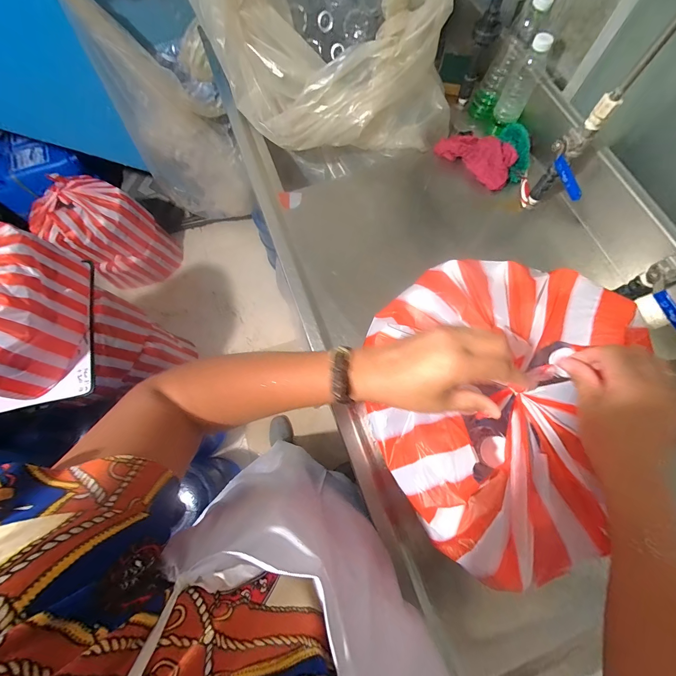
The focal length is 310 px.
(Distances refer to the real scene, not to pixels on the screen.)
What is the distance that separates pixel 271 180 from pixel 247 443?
106.2 centimetres

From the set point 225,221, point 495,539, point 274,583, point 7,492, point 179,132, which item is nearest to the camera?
point 7,492

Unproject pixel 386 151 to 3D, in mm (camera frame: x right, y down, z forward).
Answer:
(109, -414, 694)

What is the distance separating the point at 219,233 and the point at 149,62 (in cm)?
75.5

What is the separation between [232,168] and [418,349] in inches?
53.73

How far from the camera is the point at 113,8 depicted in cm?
87.1

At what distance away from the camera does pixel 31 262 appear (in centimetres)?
69.7

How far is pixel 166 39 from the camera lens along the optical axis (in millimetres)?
1003

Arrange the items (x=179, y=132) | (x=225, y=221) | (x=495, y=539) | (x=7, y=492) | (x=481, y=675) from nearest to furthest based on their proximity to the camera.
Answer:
(x=7, y=492), (x=495, y=539), (x=481, y=675), (x=179, y=132), (x=225, y=221)

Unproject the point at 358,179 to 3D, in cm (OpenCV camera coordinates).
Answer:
(4.6, -35.3, 69.4)

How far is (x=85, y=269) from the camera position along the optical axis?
85.4cm

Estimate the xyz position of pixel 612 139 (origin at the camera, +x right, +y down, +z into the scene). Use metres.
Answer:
(0.535, -0.387, 0.608)

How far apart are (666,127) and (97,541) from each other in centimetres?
96.3

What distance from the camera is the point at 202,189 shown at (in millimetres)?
1437

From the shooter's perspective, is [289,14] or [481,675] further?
[289,14]

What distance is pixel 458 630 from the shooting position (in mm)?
436

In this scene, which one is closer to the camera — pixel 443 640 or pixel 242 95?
pixel 443 640

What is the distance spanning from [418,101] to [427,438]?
678 millimetres

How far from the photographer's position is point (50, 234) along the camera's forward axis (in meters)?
1.204

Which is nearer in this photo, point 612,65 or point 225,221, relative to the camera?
point 612,65

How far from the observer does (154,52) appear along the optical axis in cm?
101.3

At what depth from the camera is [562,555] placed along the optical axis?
28.0 centimetres

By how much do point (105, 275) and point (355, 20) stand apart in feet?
4.367
